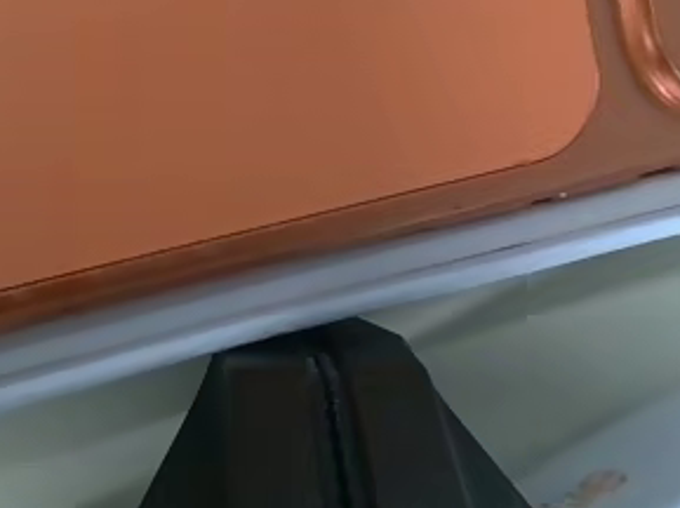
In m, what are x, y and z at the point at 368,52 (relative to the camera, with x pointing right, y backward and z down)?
(0.002, -0.083, -0.018)

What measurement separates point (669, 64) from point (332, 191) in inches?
1.59

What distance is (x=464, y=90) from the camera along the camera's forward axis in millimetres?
87

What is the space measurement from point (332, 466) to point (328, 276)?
1.9 cm

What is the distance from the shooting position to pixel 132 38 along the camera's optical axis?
0.245 ft

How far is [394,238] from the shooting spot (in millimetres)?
85

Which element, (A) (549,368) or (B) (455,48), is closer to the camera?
(B) (455,48)

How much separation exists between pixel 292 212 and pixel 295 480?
2.4 cm

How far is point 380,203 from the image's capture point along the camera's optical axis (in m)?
0.083

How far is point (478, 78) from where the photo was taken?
3.44 inches

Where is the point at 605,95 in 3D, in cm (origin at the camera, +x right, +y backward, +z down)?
(2.6, -9.6, -1.6)

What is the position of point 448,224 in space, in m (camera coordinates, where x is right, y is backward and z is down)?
(0.010, -0.087, -0.003)

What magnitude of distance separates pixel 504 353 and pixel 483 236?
0.105 ft

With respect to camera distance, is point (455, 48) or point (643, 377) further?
point (643, 377)

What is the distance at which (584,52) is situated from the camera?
0.306 feet

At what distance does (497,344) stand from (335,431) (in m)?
0.050

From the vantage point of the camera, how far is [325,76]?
0.265 feet

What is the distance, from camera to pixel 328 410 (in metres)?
0.072

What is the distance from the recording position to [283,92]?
3.12 inches
